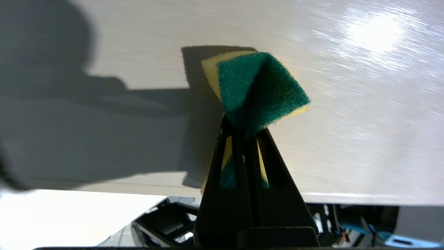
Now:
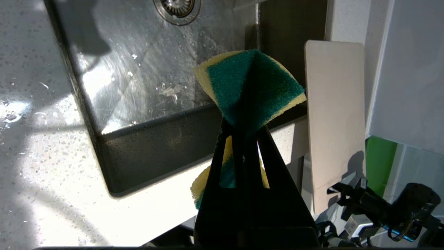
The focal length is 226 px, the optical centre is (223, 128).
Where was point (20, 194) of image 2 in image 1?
out of view
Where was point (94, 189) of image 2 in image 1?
out of view
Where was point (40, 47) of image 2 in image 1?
out of view
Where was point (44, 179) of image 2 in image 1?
out of view
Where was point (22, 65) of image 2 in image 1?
out of view
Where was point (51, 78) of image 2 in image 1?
out of view
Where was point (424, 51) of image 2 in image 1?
out of view
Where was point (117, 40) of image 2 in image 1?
out of view
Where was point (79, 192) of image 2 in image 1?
out of view
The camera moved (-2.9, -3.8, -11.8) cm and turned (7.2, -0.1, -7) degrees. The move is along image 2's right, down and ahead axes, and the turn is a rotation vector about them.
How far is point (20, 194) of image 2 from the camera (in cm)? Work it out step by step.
In image 1: out of view, so can't triangulate
Estimated depth ≈ 24.0 cm
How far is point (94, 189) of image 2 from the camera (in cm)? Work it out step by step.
In image 1: out of view, so can't triangulate
Estimated depth ≈ 28.4 cm
